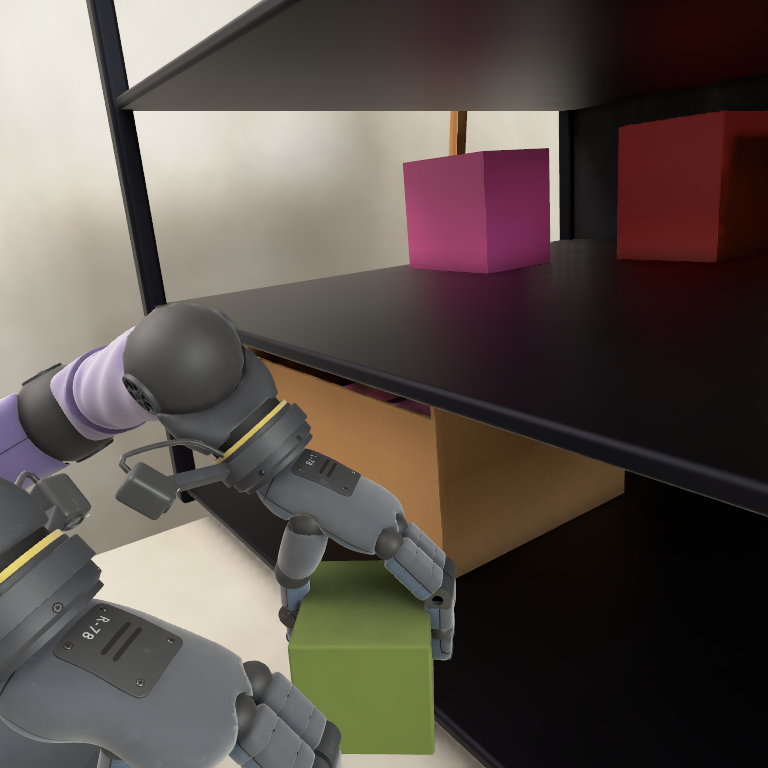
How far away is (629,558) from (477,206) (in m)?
0.608

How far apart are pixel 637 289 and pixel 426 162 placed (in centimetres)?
50.2

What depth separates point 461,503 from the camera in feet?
2.610

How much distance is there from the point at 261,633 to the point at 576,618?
37.4cm

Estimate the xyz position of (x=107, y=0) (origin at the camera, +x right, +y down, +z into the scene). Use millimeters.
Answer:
(-405, -562, 958)

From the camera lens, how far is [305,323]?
80.9 centimetres

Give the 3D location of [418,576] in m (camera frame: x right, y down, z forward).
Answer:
(0.020, 0.112, 0.379)

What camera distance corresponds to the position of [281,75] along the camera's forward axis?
2.755 ft

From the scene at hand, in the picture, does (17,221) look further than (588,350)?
Yes

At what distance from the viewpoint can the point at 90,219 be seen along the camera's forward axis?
1574 millimetres

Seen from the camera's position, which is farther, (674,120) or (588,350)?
(674,120)

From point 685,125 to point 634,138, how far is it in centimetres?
8.9

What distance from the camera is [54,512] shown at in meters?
0.321

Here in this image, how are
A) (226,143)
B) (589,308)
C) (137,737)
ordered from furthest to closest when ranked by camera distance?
(226,143) → (589,308) → (137,737)

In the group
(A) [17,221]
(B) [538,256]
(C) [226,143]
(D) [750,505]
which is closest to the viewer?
(D) [750,505]

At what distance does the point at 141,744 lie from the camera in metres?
0.235

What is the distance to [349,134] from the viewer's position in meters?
1.934

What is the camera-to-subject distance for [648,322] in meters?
0.657

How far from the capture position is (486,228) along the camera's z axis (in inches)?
43.27

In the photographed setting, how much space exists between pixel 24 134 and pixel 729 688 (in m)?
1.647

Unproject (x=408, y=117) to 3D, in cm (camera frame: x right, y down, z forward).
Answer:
(7.6, -83.2, 204.2)

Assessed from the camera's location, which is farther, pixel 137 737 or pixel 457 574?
pixel 457 574

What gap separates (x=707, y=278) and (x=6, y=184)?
1.439 m
